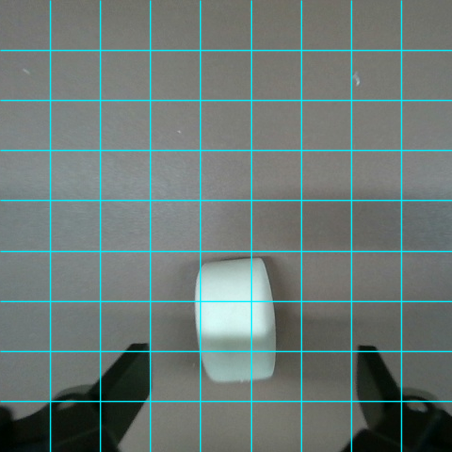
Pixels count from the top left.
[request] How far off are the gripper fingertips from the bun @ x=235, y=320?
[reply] 2.3 centimeters
